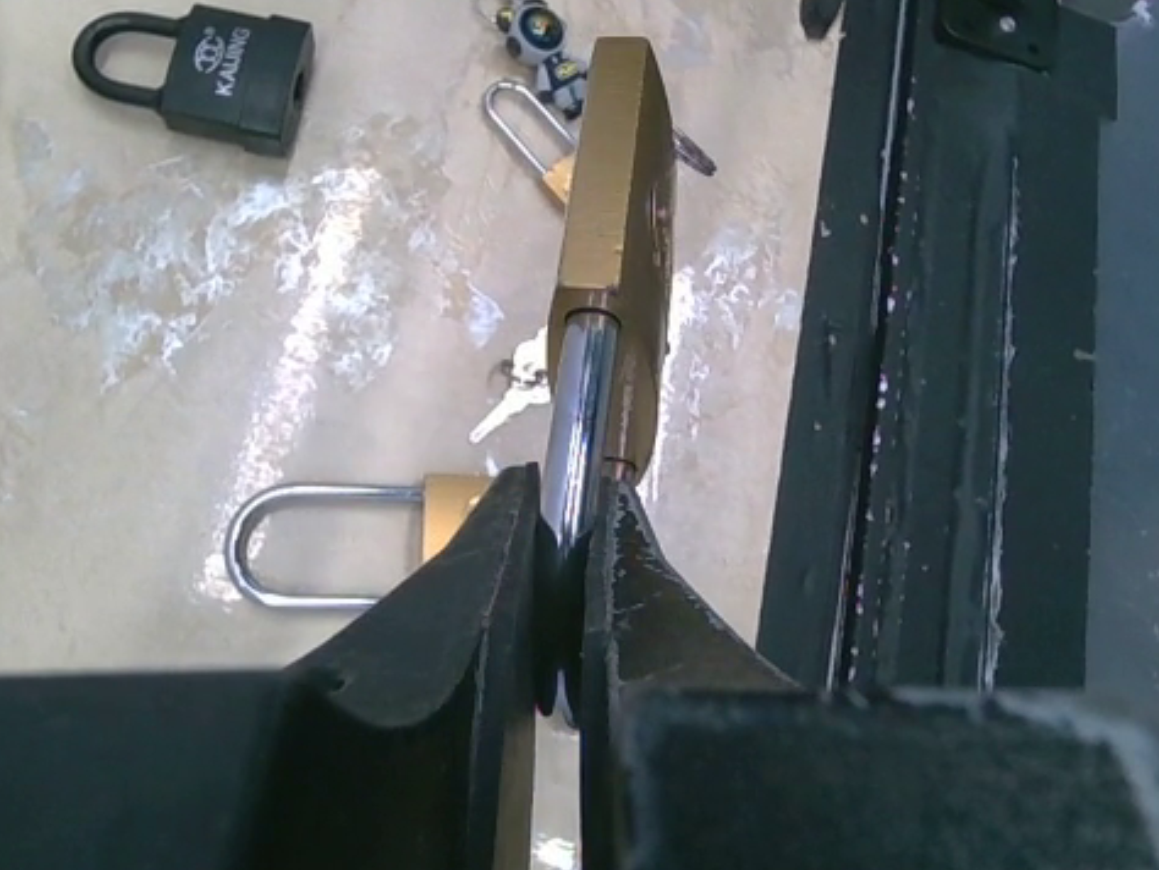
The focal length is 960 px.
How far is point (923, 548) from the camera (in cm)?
41.4
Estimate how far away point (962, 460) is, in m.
0.432
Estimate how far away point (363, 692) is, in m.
0.070
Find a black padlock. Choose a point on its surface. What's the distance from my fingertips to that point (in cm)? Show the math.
Where the fingertips would meet: at (569, 500), depth ~ 14.8 cm
Black padlock: at (240, 67), depth ~ 37.6 cm
Forward = object depth - fingertip depth = 37.6 - 14.8 = 22.8 cm
Right of the fingertips ~ -14.3 cm
Down from the fingertips ~ -13.4 cm
Straight-line distance = sqrt(forward**2 + right**2 + down**2) = sqrt(22.8**2 + (-14.3)**2 + (-13.4)**2) = 30.1 cm
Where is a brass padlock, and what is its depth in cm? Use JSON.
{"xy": [446, 494], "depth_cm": 36.1}
